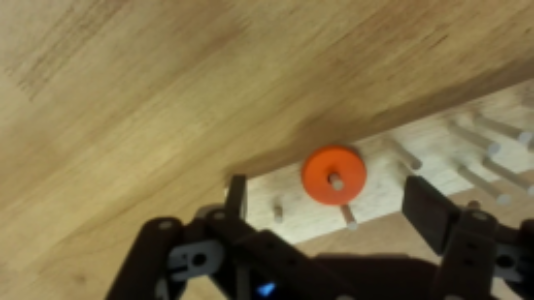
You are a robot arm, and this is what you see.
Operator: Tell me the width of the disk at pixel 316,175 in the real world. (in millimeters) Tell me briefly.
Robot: From the image, the width of the disk at pixel 316,175 is estimated at 39 millimeters.
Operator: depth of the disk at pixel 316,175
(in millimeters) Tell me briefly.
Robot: From where the picture was taken, the disk at pixel 316,175 is about 187 millimeters away.
